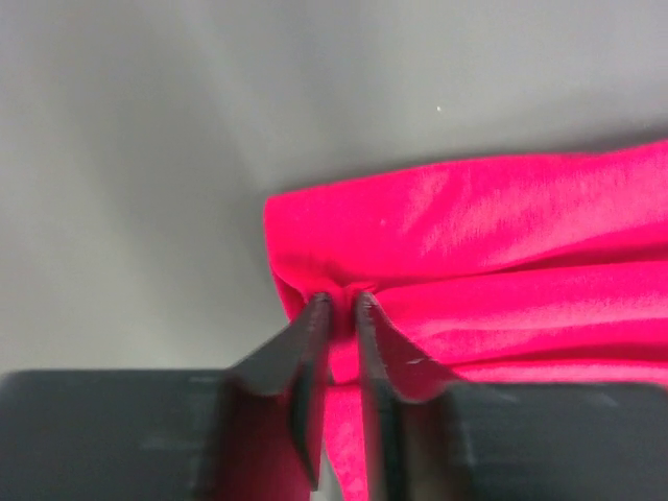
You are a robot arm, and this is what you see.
Centering the tool tip on the cloth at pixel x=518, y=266 calls for a sideways translation of 6.3 centimeters right.
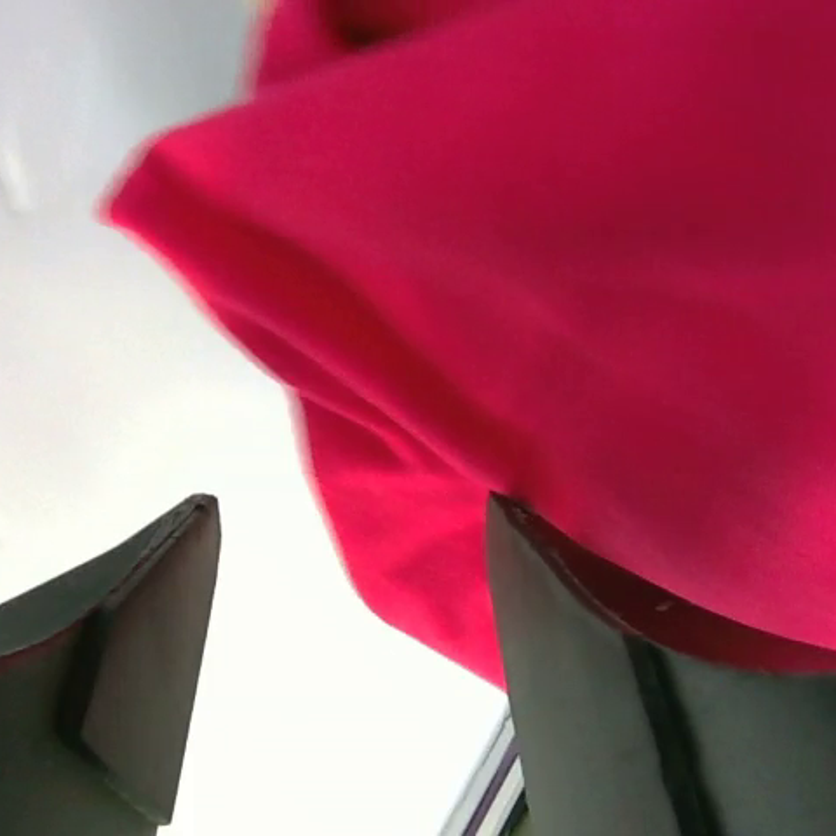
Centering the tool tip on the cloth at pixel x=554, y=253 calls for a sideways translation of 3.5 centimeters right.
